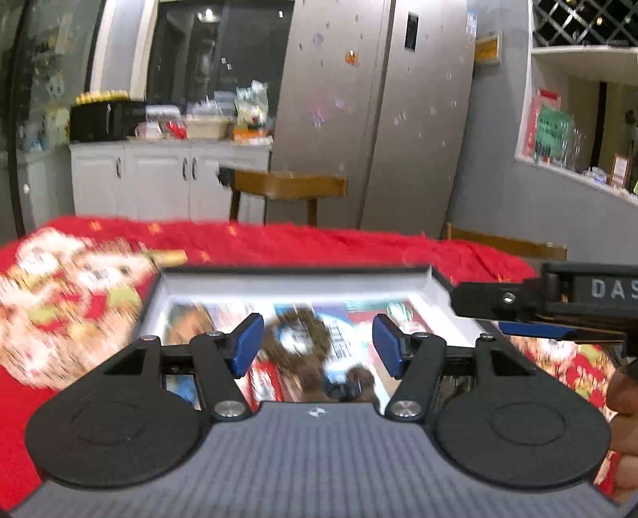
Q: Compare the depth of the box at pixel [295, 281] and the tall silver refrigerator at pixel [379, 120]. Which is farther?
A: The tall silver refrigerator, by depth.
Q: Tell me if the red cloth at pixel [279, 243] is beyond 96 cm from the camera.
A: No.
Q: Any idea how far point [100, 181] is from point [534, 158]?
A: Roughly 226.8 cm.
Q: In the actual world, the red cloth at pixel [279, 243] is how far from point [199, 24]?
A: ~208.2 cm
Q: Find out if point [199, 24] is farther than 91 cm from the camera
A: Yes.
